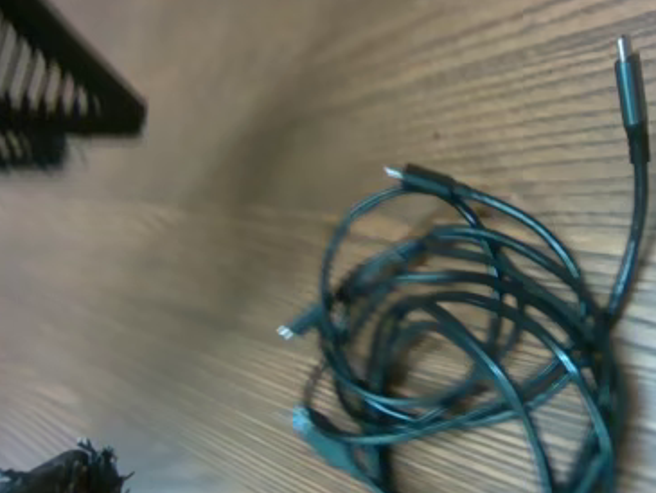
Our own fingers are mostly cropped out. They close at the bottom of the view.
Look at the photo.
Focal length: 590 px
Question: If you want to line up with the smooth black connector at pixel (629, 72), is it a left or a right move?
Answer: I'm going with right.

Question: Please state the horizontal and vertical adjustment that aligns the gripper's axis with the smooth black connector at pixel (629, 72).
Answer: Move the gripper 7.7 cm to the right and 4.9 cm up.

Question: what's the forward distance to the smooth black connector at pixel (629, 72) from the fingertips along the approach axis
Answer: The smooth black connector at pixel (629, 72): 13.9 cm.

